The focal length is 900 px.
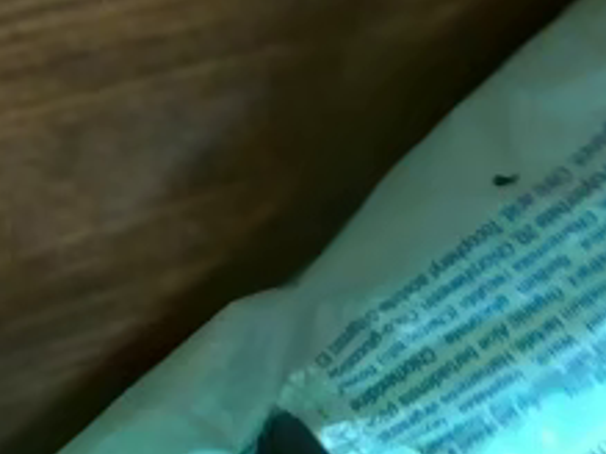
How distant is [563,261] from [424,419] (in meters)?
0.021

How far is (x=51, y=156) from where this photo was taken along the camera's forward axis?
0.082 metres

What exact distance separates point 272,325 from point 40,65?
0.124 ft

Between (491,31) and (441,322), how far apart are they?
0.032 m

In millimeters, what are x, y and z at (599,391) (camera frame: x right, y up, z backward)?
(30, -17, -104)

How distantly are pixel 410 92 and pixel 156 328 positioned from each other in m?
0.038

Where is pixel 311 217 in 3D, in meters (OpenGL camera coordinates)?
(0.001, 0.001, -0.105)

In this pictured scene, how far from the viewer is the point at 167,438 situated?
94 millimetres

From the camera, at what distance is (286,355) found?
9.6cm

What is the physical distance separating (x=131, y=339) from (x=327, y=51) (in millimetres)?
38

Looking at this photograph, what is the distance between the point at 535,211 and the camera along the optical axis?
0.097m

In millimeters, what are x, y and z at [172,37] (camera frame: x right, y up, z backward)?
(-12, 18, -82)

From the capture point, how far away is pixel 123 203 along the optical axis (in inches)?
3.52

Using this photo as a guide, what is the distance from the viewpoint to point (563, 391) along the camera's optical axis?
0.103 meters

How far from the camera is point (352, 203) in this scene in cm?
10.7

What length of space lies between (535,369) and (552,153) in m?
0.022

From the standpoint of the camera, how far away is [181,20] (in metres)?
0.082

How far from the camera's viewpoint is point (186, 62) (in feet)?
0.277
